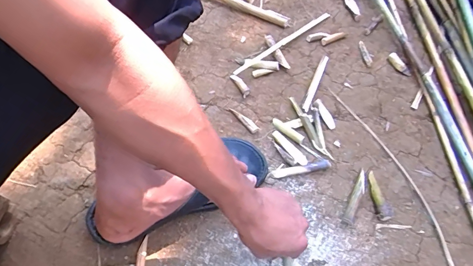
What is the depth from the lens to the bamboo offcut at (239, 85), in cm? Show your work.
Edges: (231, 74), (246, 96)
Real span across the line of sight ≈ 5.0 cm
Apparent span = sqrt((246 - 231)^2 + (96 - 74)^2) = 27 px
Focal length ≈ 360 px
Depth = focal length * real span / apparent span = 360 * 5.0 / 27 = 66.7 cm
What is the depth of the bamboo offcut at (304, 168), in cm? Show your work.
Edges: (271, 175), (330, 163)
Real span across the line of sight ≈ 10.0 cm
Apparent span = sqrt((330 - 271)^2 + (175 - 163)^2) = 60 px
Depth = focal length * real span / apparent span = 360 * 10.0 / 60 = 60.0 cm
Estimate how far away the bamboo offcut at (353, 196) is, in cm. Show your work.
Edges: (364, 170), (343, 222)
Real span across the line of sight ≈ 8.9 cm
Apparent span = sqrt((364 - 343)^2 + (222 - 170)^2) = 56 px
Depth = focal length * real span / apparent span = 360 * 8.9 / 56 = 57.2 cm
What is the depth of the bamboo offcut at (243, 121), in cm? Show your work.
Edges: (229, 108), (255, 133)
Real span across the line of sight ≈ 6.4 cm
Apparent span = sqrt((255 - 229)^2 + (133 - 108)^2) = 36 px
Depth = focal length * real span / apparent span = 360 * 6.4 / 36 = 64.0 cm
